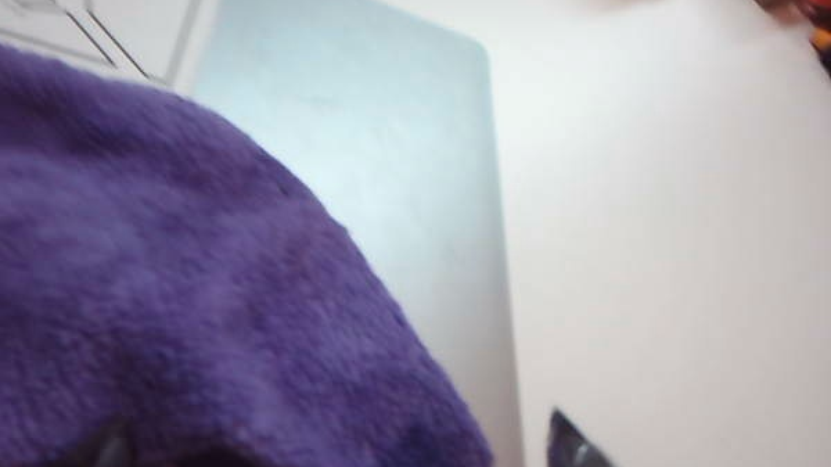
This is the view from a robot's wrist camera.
The gap between the jaw tips and the lid at (373,157) is about 16 centimetres.
